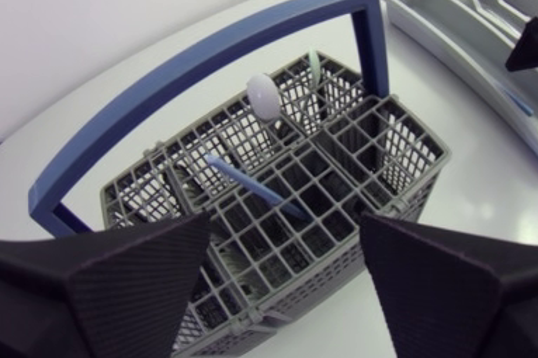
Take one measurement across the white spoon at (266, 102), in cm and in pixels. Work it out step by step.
True span ≈ 3.7 cm
Endpoints: (255, 74), (274, 121)
Apparent span = √((274 − 255)² + (121 − 74)²) = 51 px
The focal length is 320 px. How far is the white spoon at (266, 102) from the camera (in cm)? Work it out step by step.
Depth = focal length × true span ÷ apparent span = 320 × 3.7 ÷ 51 = 23.2 cm
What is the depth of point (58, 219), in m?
0.125
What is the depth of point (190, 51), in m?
0.129
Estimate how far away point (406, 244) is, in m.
0.078
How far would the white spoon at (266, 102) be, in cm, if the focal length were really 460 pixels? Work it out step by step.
Depth = focal length × true span ÷ apparent span = 460 × 3.7 ÷ 51 = 33.4 cm
